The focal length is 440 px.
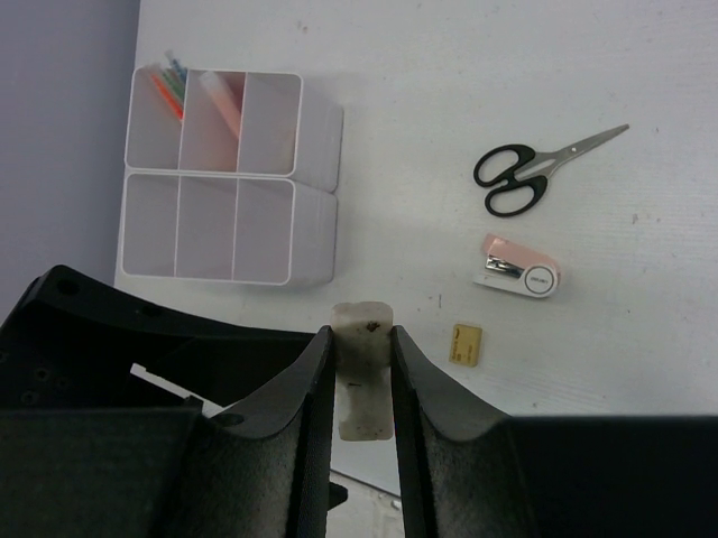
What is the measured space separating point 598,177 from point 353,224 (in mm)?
218

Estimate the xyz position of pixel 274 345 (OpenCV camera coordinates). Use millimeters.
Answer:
(-40, 30, 189)

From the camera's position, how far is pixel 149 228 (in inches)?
16.45

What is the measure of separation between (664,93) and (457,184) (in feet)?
0.531

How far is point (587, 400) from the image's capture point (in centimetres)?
33.2

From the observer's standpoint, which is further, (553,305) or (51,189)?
(51,189)

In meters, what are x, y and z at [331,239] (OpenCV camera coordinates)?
(-0.036, -0.036, 0.439)

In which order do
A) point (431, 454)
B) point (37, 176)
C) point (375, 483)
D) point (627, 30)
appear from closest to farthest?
1. point (431, 454)
2. point (627, 30)
3. point (375, 483)
4. point (37, 176)

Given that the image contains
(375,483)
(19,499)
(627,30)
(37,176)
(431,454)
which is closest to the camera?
(19,499)

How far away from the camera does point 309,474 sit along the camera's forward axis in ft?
0.274

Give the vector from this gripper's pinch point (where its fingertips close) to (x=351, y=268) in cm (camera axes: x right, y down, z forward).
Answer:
(-1.5, -2.5, 28.8)

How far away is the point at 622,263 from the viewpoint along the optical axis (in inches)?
12.72

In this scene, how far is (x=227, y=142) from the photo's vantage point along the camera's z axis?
0.435 metres

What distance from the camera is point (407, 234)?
40.9 cm

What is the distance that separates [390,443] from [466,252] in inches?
7.45

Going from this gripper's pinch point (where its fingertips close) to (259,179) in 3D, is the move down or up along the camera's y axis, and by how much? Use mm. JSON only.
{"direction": "up", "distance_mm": 102}

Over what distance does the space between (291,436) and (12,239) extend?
2.197 feet

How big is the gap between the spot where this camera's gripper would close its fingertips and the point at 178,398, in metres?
0.121

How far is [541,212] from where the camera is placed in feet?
1.155

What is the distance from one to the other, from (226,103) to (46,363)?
0.975ft

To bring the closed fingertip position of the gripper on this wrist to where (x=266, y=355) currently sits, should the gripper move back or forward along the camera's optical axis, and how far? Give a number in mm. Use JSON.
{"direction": "forward", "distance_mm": 44}

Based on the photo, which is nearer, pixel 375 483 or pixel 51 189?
pixel 375 483

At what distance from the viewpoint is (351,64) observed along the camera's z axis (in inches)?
17.48

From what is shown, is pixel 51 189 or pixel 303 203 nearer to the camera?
pixel 303 203

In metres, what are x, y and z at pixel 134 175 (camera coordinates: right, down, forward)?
(-0.214, -0.092, 0.400)

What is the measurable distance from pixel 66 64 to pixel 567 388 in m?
0.719

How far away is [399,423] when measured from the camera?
120 mm
